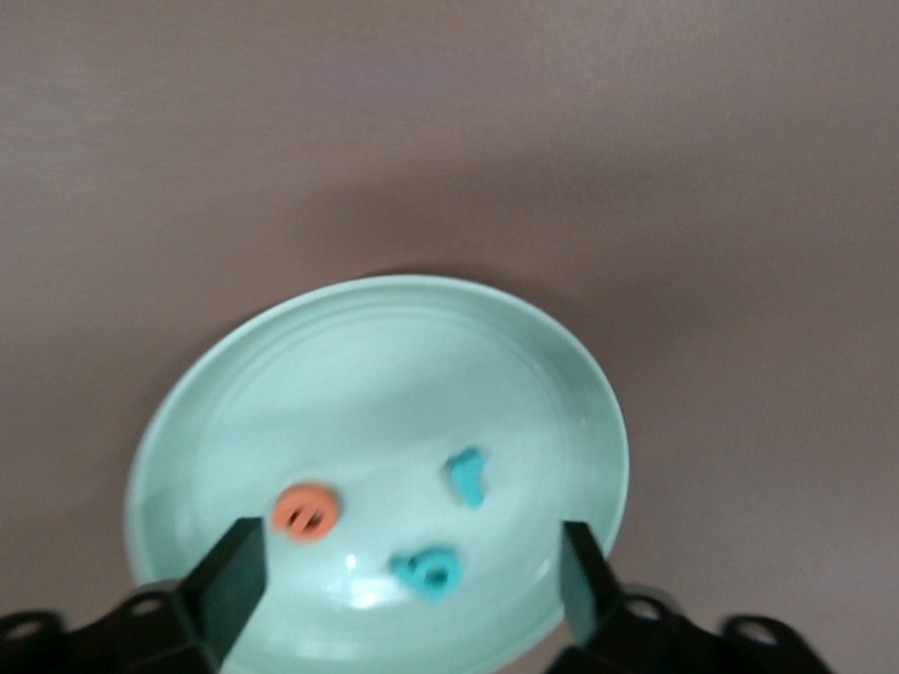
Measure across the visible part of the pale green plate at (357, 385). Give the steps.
Physical size ≈ 19.4 cm
Opposite edges: (132, 474), (627, 474)
Size in the image = 627 - 132 = 495 px
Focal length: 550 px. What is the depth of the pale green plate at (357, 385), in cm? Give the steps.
Depth = focal length × physical size / size in the image = 550 × 19.4 / 495 = 21.6 cm
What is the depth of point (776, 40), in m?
0.218
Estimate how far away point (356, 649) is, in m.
0.254
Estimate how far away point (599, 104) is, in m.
0.211
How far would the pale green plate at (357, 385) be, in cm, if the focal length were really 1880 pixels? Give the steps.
Depth = focal length × physical size / size in the image = 1880 × 19.4 / 495 = 73.7 cm
